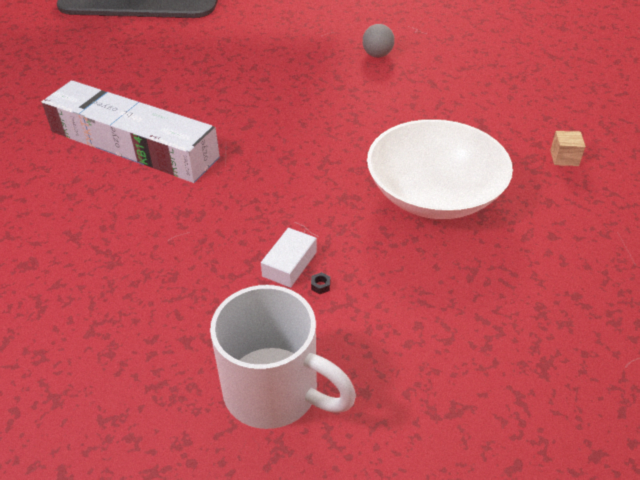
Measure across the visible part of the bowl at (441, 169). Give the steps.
Physical size ≈ 13.2 cm
Edges: (369, 169), (511, 169)
Size in the image = 511 − 369 = 142 px
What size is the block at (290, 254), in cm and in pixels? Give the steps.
Physical size ≈ 5.1 cm
Edges: (272, 279), (305, 234)
Size in the image = √((305 − 272)² + (279 − 234)²) = 56 px
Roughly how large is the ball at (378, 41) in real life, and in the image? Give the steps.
Physical size ≈ 3.8 cm
Edges: (378, 24), (378, 57)
Size in the image = 57 − 24 = 33 px
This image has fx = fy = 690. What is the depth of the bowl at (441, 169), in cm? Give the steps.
Depth = focal length × physical size ÷ size in the image = 690 × 13.2 ÷ 142 = 64.1 cm
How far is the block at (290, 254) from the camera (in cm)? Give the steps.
Depth = focal length × physical size ÷ size in the image = 690 × 5.1 ÷ 56 = 62.8 cm
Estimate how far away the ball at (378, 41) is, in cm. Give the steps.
Depth = focal length × physical size ÷ size in the image = 690 × 3.8 ÷ 33 = 79.5 cm
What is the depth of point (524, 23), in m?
0.91
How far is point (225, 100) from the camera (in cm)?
79.1
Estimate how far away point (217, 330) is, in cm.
47.5
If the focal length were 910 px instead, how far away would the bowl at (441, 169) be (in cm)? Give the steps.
Depth = focal length × physical size ÷ size in the image = 910 × 13.2 ÷ 142 = 84.6 cm
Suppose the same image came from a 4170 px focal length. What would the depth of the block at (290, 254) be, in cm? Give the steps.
Depth = focal length × physical size ÷ size in the image = 4170 × 5.1 ÷ 56 = 379.8 cm
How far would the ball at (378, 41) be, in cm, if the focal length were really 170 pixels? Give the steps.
Depth = focal length × physical size ÷ size in the image = 170 × 3.8 ÷ 33 = 19.6 cm
